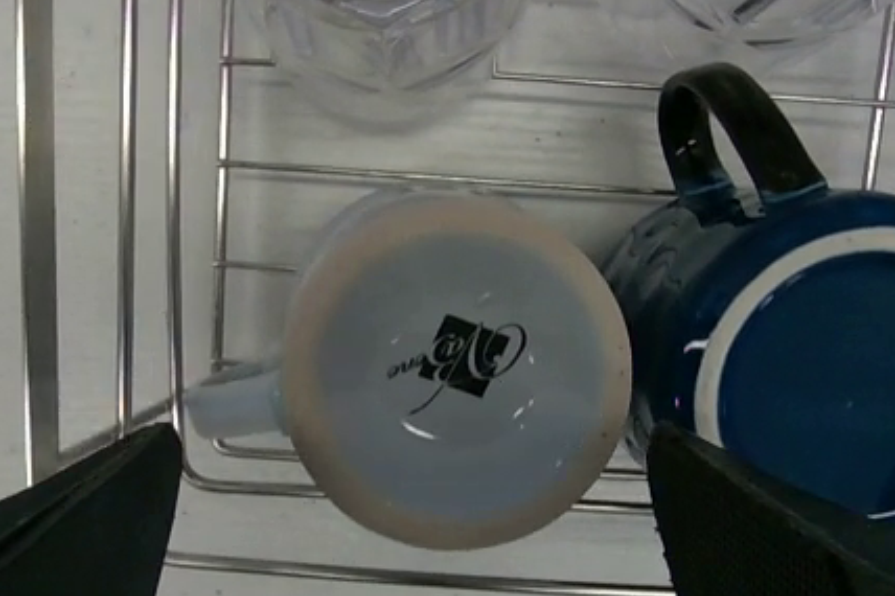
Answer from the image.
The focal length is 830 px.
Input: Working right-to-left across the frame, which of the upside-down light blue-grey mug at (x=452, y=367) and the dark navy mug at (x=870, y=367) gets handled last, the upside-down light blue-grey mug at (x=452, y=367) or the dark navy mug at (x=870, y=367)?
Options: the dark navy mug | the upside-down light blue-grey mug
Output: the upside-down light blue-grey mug
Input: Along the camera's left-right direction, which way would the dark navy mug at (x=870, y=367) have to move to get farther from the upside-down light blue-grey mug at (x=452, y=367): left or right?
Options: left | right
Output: right
